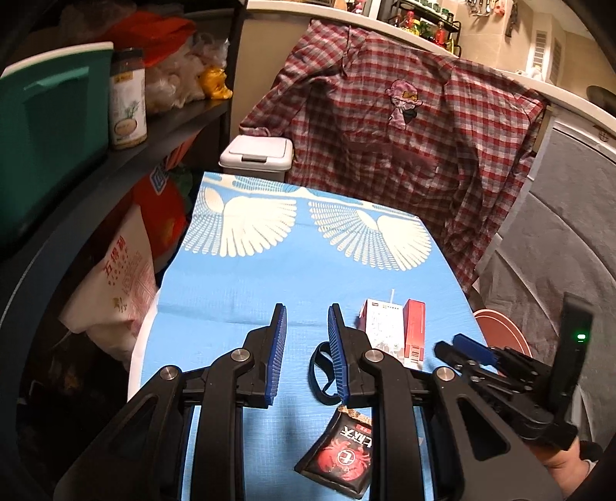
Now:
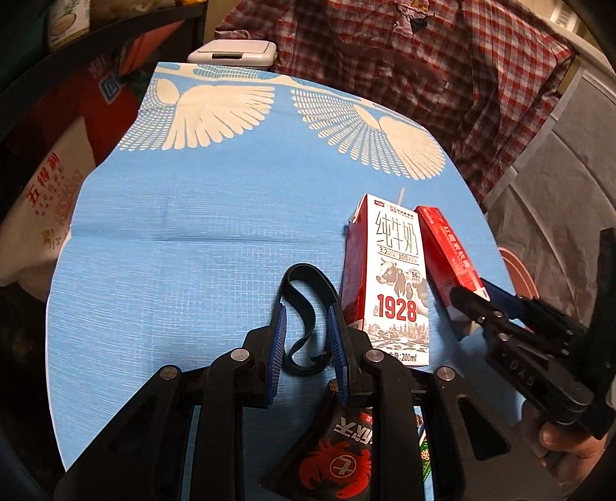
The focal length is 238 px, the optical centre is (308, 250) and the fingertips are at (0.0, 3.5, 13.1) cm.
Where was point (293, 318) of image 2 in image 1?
[322, 373]
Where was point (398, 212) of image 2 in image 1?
[388, 307]
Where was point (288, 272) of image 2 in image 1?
[319, 346]
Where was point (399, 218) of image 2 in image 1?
[389, 312]
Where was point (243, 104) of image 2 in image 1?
[273, 217]
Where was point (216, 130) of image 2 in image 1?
[257, 241]
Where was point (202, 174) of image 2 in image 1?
[253, 279]
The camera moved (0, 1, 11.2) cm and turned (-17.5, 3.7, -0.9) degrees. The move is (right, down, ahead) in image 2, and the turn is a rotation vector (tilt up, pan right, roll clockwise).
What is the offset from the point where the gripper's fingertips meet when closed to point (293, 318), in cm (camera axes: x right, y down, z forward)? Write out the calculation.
Match in image 1: (322, 373)
Lens distortion: too large to triangulate
Depth ≈ 14.7 cm
Right of the camera = (x - centre x) · depth / focal length = (293 - 308) · 14.7 / 238 = -0.9 cm
Down from the camera = (y - centre y) · depth / focal length = (318 - 250) · 14.7 / 238 = 4.2 cm
From the fingertips = (right, down, depth) - fingertips = (-0.9, 4.2, 14.7) - (0.0, 3.5, 13.1) = (-0.9, 0.7, 1.6) cm
If I closed now, would that point be between the fingertips? maybe
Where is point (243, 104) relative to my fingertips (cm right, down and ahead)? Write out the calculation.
Match in image 1: (273, 217)
Lens distortion: too large to triangulate
Depth ≈ 25.4 cm
Right of the camera ≈ -8.4 cm
Down from the camera ≈ -18.8 cm
From the fingertips = (right, down, depth) - fingertips = (-8.4, -18.8, 25.4) - (0.0, 3.5, 13.1) = (-8.4, -22.3, 12.3) cm
If I closed now, would that point be between the fingertips? no
